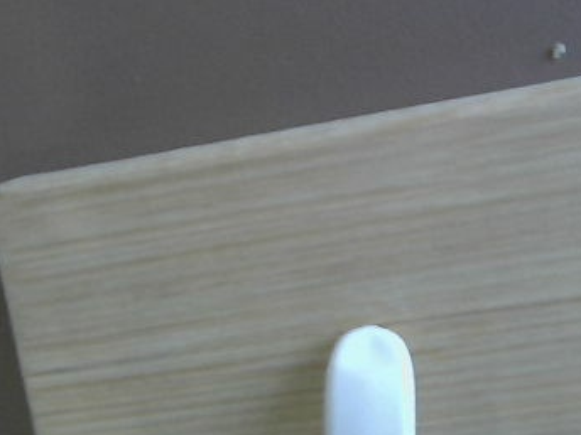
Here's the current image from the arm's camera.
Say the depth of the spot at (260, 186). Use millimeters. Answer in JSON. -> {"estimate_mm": 158}
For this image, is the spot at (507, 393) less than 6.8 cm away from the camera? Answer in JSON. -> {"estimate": false}
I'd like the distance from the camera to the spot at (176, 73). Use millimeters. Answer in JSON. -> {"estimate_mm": 174}
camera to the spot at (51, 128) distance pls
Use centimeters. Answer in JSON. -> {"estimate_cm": 18.1}
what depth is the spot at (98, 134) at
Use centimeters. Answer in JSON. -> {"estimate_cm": 17.9}
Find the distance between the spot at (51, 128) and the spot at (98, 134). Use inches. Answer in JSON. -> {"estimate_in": 0.4}
